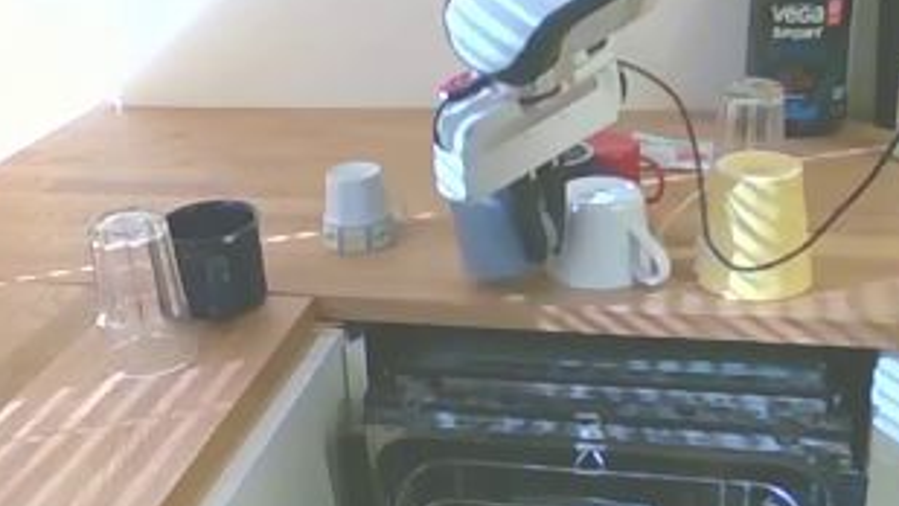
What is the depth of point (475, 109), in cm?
94.3
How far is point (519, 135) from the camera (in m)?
0.974
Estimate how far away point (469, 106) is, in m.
0.949
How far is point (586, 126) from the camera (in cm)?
102.1
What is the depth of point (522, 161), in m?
0.985
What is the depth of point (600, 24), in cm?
82.7
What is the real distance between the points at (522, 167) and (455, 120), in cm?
8.5
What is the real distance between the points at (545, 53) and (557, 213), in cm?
27.7
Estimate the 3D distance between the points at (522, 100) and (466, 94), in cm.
5.1
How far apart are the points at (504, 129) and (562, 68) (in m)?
0.069
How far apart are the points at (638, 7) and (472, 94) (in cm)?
15.8
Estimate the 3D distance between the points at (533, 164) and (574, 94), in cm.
7.2
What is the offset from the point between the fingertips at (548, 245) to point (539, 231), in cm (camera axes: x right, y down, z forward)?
-1.1, -1.3, -2.1
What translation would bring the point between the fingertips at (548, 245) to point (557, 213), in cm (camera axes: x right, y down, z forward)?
0.4, -2.9, -2.4
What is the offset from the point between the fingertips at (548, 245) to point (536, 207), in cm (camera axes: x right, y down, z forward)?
-1.6, -3.3, -4.3
